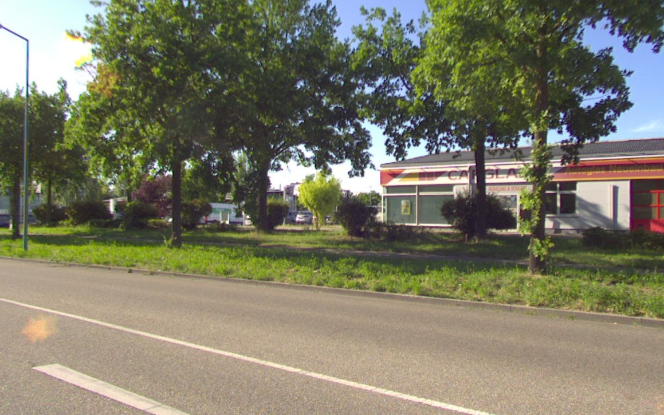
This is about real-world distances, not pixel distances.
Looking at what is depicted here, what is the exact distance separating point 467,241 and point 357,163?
31.2 ft

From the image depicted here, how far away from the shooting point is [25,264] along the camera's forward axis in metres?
19.7

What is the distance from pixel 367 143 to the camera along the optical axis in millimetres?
28877

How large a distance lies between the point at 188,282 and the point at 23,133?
1684 centimetres

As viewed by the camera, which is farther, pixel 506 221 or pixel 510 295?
pixel 506 221

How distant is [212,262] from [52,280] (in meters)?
4.17

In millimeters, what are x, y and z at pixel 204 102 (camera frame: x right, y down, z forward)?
(-4555, -3651, 20251)

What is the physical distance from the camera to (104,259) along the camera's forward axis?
18.1 m

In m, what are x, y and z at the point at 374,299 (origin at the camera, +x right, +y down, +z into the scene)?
(0.86, 1.80, 11.54)

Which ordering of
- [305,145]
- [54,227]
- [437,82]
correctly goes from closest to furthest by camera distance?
[437,82] → [305,145] → [54,227]

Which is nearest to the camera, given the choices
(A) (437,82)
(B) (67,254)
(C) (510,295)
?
(C) (510,295)

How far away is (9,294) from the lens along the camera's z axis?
1121 centimetres

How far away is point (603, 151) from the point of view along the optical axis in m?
30.9

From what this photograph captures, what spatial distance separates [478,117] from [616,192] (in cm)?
1459

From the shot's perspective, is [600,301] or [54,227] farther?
[54,227]

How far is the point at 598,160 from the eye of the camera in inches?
1159

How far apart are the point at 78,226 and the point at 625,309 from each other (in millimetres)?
41278

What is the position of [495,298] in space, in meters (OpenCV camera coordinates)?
(2.99, 1.61, 10.56)

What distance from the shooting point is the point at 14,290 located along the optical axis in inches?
463

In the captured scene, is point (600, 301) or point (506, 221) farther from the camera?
point (506, 221)

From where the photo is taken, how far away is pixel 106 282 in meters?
14.0

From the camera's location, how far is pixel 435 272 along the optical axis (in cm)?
1262

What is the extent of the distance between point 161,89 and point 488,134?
11.7 metres
